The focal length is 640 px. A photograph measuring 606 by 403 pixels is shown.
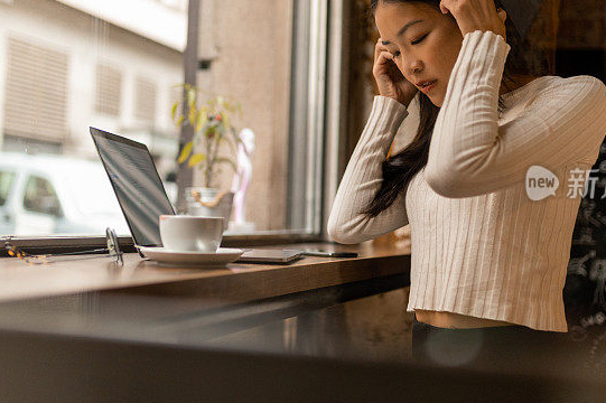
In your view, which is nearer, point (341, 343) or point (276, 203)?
point (341, 343)

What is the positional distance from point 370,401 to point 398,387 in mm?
20

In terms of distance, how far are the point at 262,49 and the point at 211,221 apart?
0.44m

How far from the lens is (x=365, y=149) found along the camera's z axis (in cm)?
72

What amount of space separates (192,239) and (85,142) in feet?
1.62

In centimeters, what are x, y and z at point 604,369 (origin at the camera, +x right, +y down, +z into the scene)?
(19, 11, 40)

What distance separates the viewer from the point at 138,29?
130cm

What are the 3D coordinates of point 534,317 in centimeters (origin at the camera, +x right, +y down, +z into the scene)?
(17, 9, 48)

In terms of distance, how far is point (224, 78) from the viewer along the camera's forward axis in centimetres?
130

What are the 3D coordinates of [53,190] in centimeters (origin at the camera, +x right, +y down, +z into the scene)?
(-39, -2, 103)

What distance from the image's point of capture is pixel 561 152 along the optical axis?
44 cm

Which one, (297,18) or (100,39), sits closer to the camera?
(297,18)

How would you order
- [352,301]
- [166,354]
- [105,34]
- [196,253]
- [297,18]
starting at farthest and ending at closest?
1. [105,34]
2. [297,18]
3. [196,253]
4. [352,301]
5. [166,354]

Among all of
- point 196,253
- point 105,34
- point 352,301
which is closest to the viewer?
point 352,301

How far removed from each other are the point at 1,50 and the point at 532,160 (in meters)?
0.92

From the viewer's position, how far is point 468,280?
55cm

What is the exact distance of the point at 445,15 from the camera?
560mm

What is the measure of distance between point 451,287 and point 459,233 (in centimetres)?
5

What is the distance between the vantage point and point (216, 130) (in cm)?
129

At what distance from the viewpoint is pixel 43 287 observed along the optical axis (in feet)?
1.60

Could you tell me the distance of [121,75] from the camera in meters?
1.27

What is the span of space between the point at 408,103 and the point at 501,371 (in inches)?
14.2

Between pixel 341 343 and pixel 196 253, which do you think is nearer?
pixel 341 343
